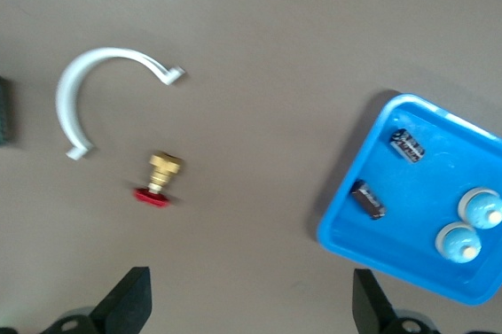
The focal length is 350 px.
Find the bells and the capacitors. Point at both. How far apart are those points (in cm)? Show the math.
Bells: at (457, 243), depth ≈ 52.9 cm
Capacitors: at (368, 199), depth ≈ 51.3 cm
Difference across the image ≈ 15.9 cm
Depth difference = 52.9 - 51.3 = 1.6 cm
Distance = √(difference across the image² + depth difference²) = √(15.9² + 1.6²) = 16.0 cm
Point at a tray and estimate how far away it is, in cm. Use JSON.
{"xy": [412, 234], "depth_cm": 56.4}
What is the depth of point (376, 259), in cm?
54.9
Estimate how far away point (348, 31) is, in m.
0.473
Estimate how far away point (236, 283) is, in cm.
57.6
